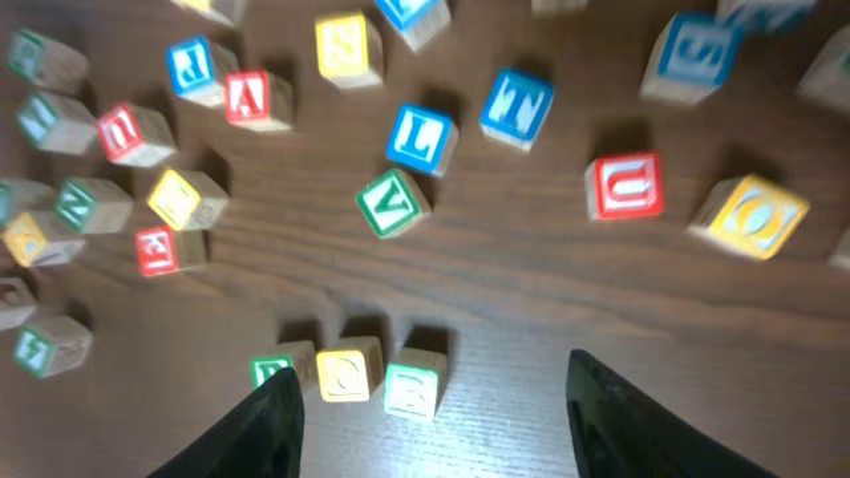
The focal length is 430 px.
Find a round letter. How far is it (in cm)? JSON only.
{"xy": [751, 215], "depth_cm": 19.9}
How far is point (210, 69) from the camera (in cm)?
26.4
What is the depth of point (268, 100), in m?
0.256
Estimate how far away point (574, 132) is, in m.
0.244
